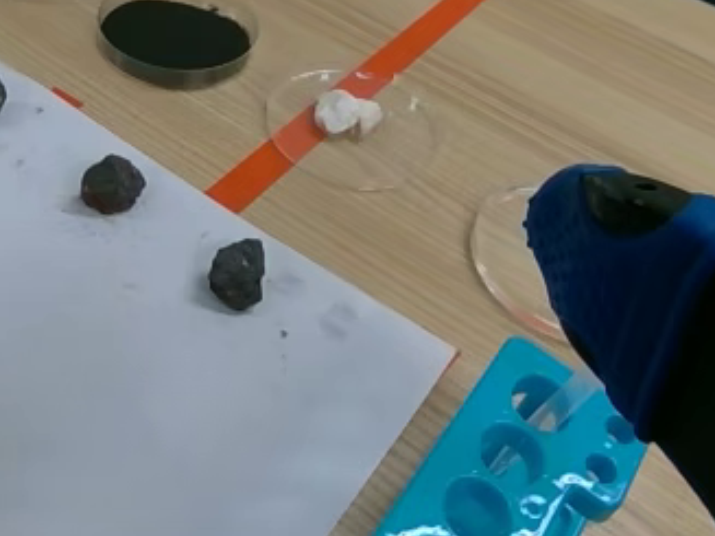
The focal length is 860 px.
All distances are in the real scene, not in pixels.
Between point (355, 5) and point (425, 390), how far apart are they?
10.63 inches

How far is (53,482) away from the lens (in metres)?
0.295

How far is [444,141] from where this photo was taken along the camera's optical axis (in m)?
0.456

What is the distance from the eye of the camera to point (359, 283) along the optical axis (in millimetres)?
382

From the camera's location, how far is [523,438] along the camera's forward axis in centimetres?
26.4

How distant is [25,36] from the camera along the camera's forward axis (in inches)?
17.20

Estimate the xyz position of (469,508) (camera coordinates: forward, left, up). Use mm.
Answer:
(249, -30, -66)

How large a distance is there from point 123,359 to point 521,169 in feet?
0.761

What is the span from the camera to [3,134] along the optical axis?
0.389 m

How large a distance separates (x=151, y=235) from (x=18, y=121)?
9.6cm

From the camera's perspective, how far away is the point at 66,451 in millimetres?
303

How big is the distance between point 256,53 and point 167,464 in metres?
0.249

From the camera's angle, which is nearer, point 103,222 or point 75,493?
point 75,493

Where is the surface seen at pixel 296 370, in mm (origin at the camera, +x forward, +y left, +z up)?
(346, 25, -40)

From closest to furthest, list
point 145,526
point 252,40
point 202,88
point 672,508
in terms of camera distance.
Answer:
point 145,526 → point 672,508 → point 202,88 → point 252,40

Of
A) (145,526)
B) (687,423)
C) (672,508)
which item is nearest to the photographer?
(687,423)

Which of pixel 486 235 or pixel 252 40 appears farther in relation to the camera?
pixel 252 40

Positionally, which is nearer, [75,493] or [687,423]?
[687,423]

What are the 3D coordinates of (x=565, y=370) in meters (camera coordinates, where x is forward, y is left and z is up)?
(0.280, -0.064, -0.031)

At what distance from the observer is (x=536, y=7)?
560mm

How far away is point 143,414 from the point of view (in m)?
0.319

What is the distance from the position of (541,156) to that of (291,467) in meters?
0.230

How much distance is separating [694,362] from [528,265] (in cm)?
31.7
